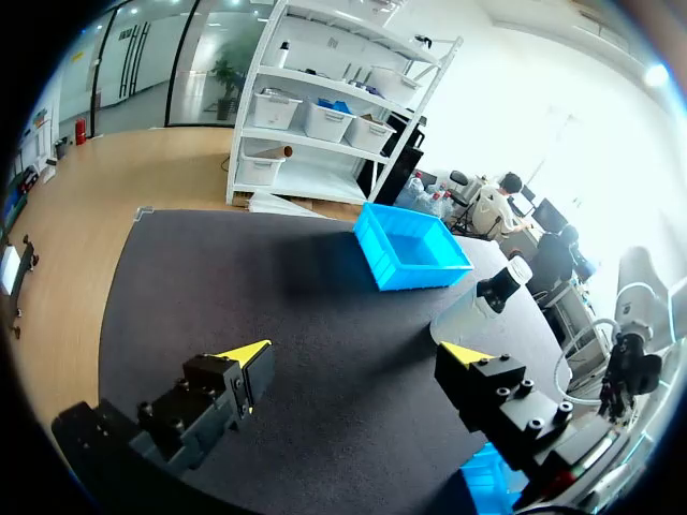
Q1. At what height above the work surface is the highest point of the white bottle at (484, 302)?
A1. 0.192 metres

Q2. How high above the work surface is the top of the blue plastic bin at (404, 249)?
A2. 0.073 metres

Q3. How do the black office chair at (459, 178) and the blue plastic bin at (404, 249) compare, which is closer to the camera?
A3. the blue plastic bin

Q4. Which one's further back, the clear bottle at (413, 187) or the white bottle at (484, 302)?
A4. the clear bottle

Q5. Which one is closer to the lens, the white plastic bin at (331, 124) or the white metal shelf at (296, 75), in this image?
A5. the white metal shelf

